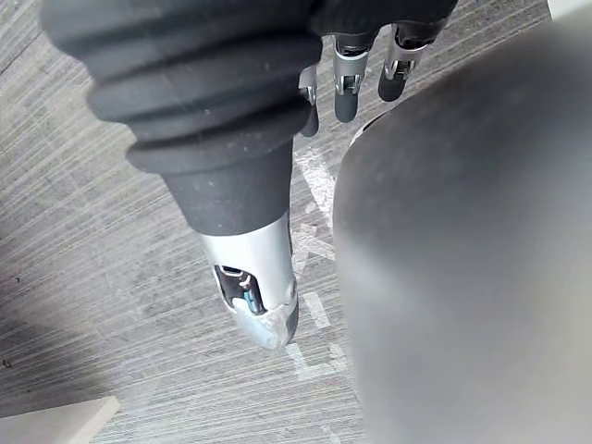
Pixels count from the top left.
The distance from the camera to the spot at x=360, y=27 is 7.0 cm.
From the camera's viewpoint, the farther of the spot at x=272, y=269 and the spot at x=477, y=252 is the spot at x=477, y=252.
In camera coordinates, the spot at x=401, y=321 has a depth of 11.2 cm.
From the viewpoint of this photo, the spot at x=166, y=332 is 87.3 cm away.
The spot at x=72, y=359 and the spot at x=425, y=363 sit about 125.1 cm from each other.
